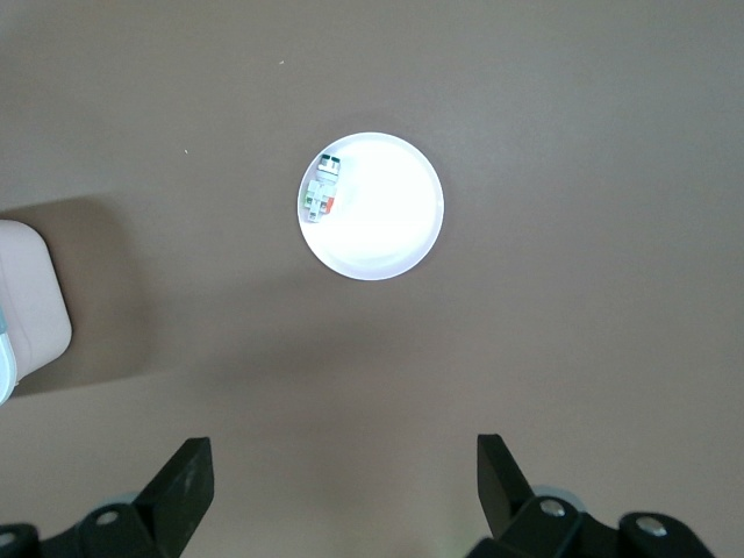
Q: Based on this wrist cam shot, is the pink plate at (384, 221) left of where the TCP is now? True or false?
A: false
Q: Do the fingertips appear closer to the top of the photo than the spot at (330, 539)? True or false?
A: true
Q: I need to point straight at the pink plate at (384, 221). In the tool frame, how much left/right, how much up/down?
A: 0.027 meters right, then 0.087 meters up
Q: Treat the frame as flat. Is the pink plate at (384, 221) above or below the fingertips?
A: above
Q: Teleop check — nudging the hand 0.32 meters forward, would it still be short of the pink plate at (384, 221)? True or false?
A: true
